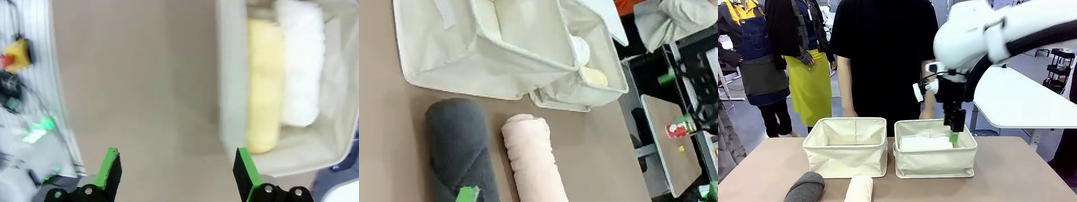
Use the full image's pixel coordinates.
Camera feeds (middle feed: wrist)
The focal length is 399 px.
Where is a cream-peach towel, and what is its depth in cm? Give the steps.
Location: (540, 177)
Opposite edges: (516, 188), (560, 174)
Size in the image = √((560 - 516)² + (188 - 174)²) = 46 px
Real size ≈ 7.2 cm
Depth = focal length · real size / size in the image = 399 · 7.2 / 46 = 62.5 cm
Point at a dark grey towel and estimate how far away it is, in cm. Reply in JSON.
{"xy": [465, 156], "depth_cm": 43.6}
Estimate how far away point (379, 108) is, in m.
0.42
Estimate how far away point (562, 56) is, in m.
0.70
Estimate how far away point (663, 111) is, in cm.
236.0
